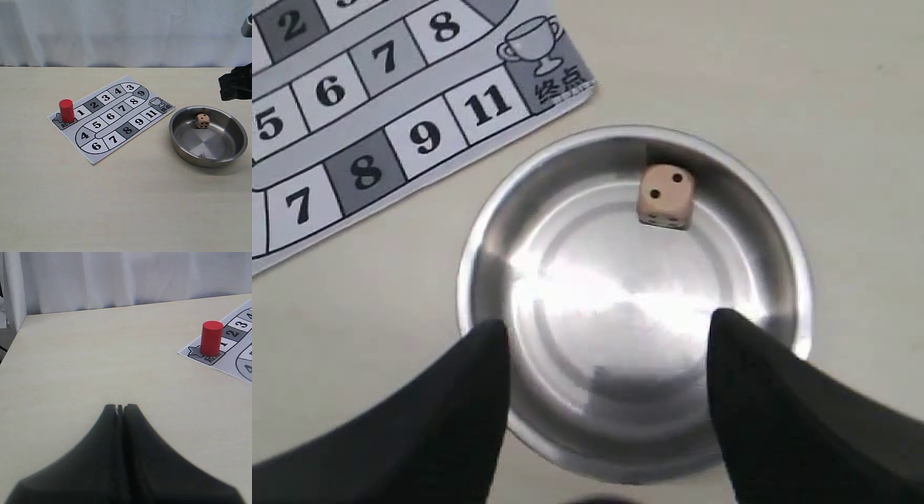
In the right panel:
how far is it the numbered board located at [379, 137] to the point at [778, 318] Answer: 27.4 cm
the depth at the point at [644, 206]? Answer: 28.6 cm
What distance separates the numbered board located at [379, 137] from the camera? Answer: 34.9 cm
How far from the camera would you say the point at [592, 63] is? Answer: 34.4 cm
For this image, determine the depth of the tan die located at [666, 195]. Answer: 28.3 cm
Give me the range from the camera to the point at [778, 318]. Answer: 27.1 cm
